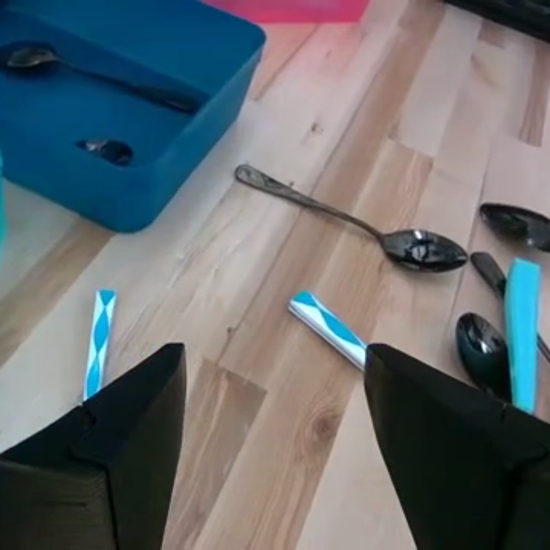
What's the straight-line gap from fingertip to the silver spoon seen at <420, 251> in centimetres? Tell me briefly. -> Roughly 26.0 cm.
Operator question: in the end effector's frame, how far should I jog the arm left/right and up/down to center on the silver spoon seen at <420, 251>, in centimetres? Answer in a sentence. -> It's 11.9 cm right and 4.1 cm down.
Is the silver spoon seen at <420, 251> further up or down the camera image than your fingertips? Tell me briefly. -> The silver spoon seen at <420, 251> is further up in the camera image.
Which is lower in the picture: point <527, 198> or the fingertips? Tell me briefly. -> The fingertips are lower in the picture.
